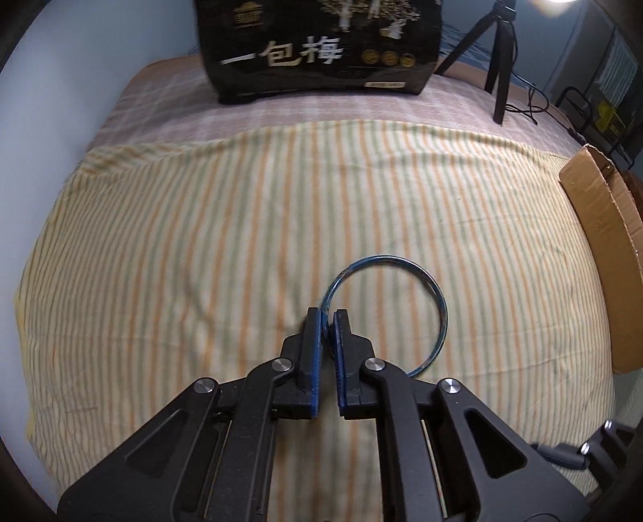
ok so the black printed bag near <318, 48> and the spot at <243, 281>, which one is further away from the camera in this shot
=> The black printed bag near <318, 48>.
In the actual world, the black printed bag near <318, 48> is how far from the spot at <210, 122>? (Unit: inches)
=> 4.8 inches.
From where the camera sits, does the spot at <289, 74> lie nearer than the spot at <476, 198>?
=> Nope.
